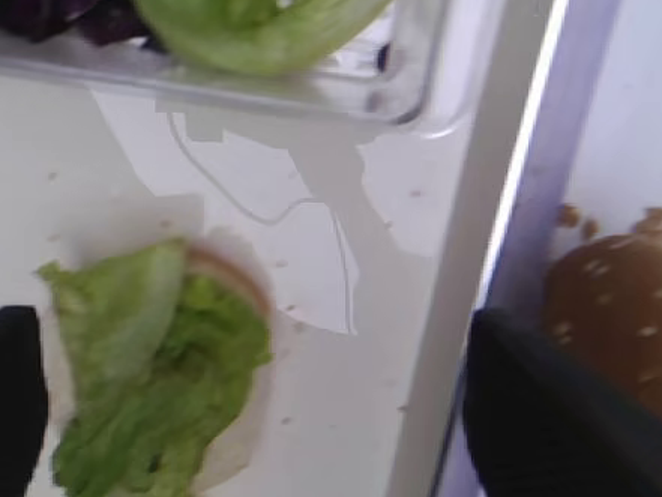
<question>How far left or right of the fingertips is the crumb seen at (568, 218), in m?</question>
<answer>Right by 0.108 m.</answer>
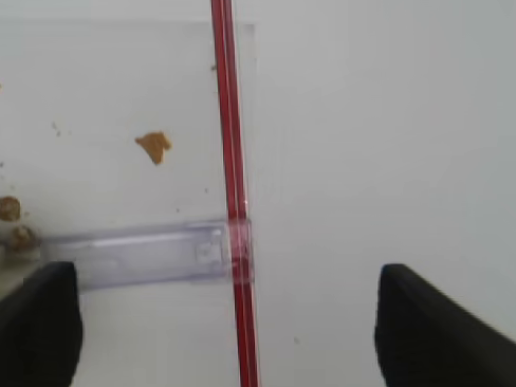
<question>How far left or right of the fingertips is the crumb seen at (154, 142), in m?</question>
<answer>Left by 0.039 m.</answer>
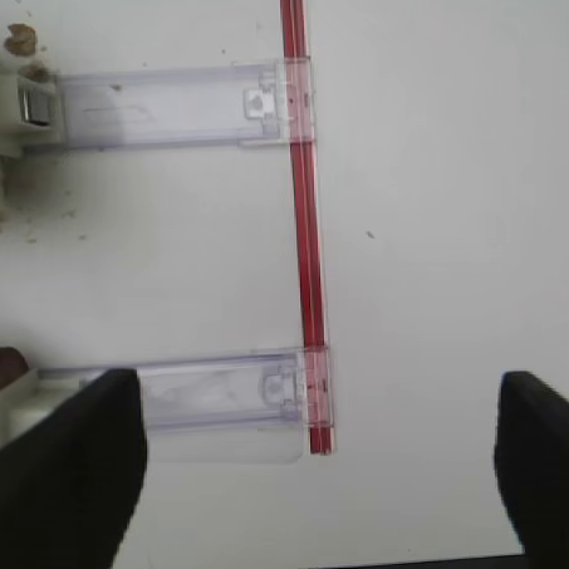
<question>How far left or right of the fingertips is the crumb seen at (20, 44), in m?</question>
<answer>Left by 0.134 m.</answer>
